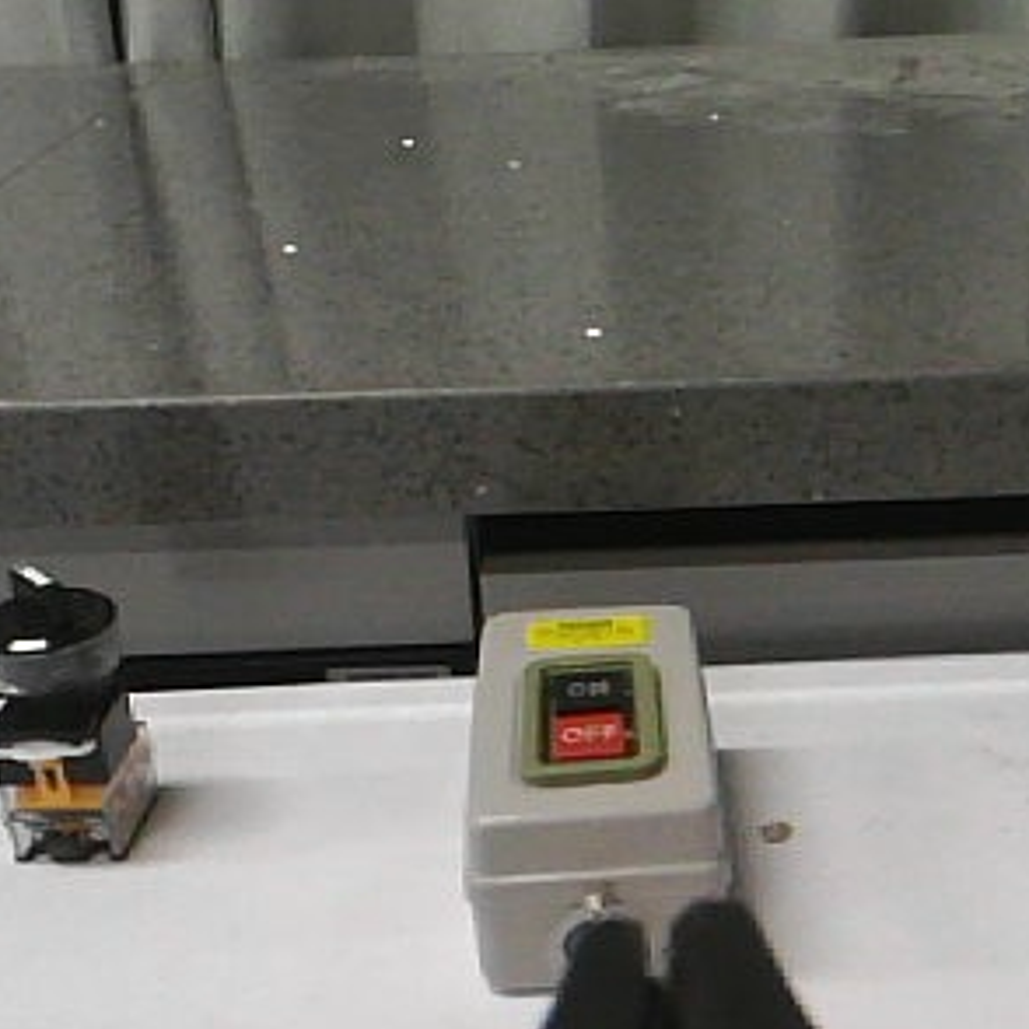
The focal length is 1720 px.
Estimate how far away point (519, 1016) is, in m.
0.392
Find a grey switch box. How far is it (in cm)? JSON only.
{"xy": [596, 803], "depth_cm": 38.1}
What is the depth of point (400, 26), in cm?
110.8
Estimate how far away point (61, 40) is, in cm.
103.8
